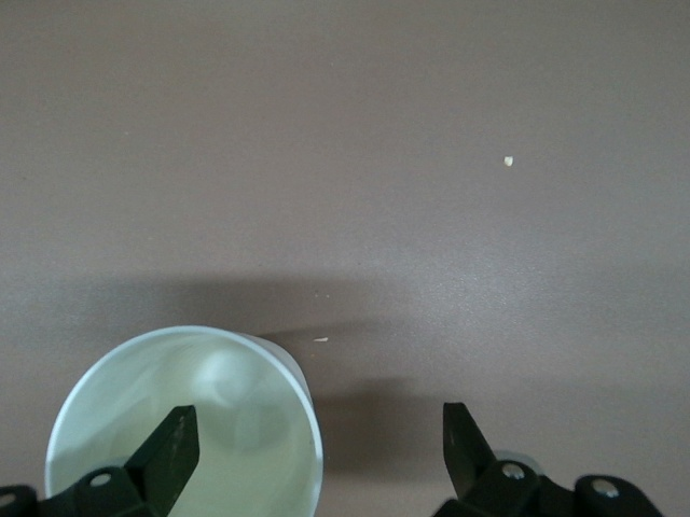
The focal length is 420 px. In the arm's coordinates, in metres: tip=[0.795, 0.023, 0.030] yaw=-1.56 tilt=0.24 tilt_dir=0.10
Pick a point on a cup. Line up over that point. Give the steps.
Cup: at (260, 469)
Where the gripper would land: (320, 411)
Offset right in the picture ≈ -0.028 m
Offset up in the picture ≈ -0.031 m
Picture right, in the arm's axes = (cos(yaw), sin(yaw)) = (cos(-1.56), sin(-1.56)) = (0.011, -1.000)
Picture up, in the arm's axes = (-sin(yaw), cos(yaw)) = (1.000, 0.011)
Move = offset right × picture right + offset up × picture up = -0.028 × (0.011, -1.000) + (-0.031) × (1.000, 0.011) = (-0.031, 0.028) m
Target = tip + move = (0.795, 0.023) + (-0.031, 0.028) = (0.764, 0.051) m
Distance to move = √((-0.031)² + 0.028²) = 0.042 m
Lined up to begin with (within 0.02 m)? 0.042 ≥ 0.02, so no
